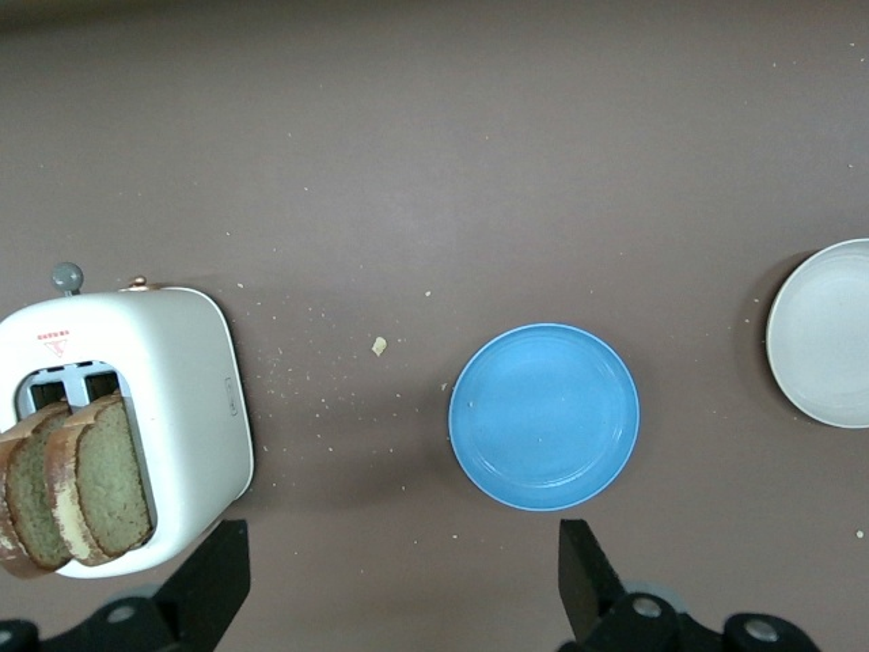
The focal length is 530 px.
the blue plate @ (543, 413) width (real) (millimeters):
199
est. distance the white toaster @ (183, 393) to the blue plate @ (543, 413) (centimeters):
35.0
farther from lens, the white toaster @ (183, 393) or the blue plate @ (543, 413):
blue plate
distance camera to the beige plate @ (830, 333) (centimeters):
54.2
